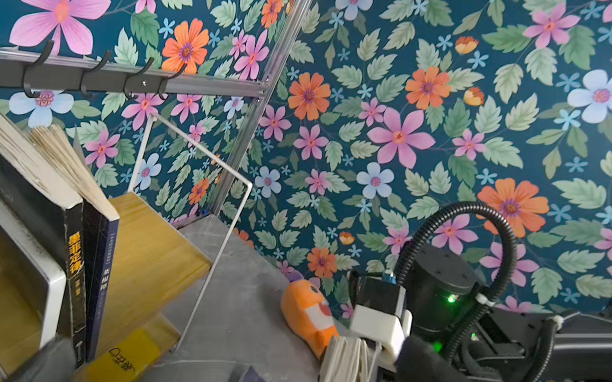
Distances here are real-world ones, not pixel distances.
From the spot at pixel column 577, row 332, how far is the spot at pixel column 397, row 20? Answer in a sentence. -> My estimate is 63.7 centimetres.
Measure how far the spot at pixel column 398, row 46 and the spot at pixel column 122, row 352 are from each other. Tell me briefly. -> Close to 81.1 centimetres.
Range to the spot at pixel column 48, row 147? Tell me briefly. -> Depth: 24.3 centimetres.
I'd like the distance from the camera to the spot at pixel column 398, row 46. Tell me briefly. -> Maybe 81.2 centimetres.
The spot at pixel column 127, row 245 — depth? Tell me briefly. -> 45.1 centimetres from the camera.
